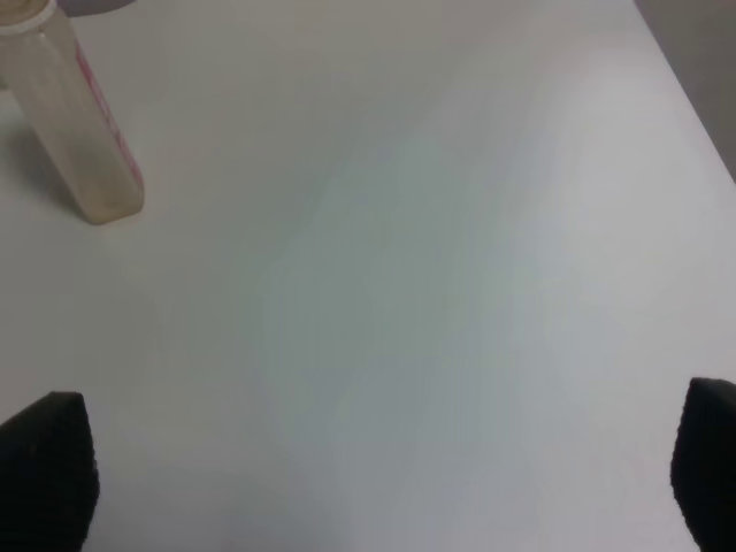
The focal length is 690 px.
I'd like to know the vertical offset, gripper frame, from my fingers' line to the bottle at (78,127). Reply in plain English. The up/down offset of the bottle at (78,127) from the tool axis, in the tool frame, is 7 mm up.
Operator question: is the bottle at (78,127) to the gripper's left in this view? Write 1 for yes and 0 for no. 1
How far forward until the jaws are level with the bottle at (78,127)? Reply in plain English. Counting only the direction the gripper points, the bottle at (78,127) is ahead of the jaw tips by 281 mm.
